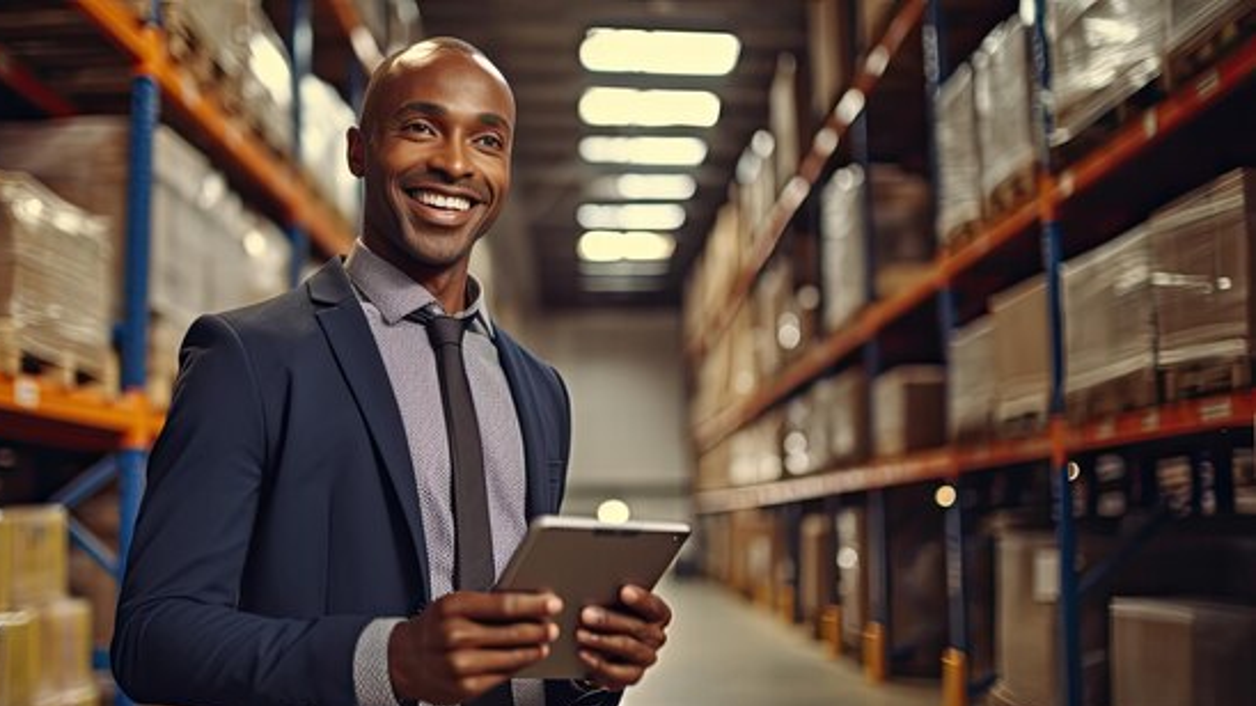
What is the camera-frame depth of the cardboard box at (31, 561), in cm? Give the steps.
Edge pixels: (34, 505), (43, 604)
Physical span across the view ≈ 28.5 cm
Span in the image = √((43 - 34)² + (604 - 505)²) = 99 px
Focal length ≈ 1320 px
Distance = focal length · physical span / span in the image = 1320 · 28.5 / 99 = 380.0 cm
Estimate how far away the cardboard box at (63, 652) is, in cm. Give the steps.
Edge pixels: (64, 597), (65, 696)
Physical span across the view ≈ 29.1 cm
Span in the image = √((65 - 64)² + (696 - 597)²) = 99 px
Distance = focal length · physical span / span in the image = 1320 · 29.1 / 99 = 388.0 cm
